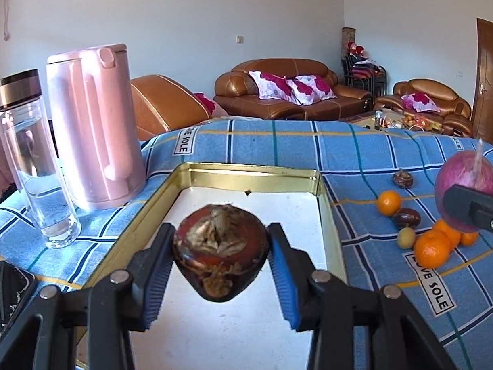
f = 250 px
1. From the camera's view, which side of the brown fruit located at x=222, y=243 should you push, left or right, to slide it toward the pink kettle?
right
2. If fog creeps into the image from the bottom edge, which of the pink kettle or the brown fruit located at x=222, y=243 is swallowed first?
the brown fruit
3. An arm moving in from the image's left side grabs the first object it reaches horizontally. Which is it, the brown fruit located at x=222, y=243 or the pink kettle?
the pink kettle
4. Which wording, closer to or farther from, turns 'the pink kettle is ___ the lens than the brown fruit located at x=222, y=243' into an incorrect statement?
closer to
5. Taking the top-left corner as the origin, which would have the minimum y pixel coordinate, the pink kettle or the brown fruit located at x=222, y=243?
the pink kettle
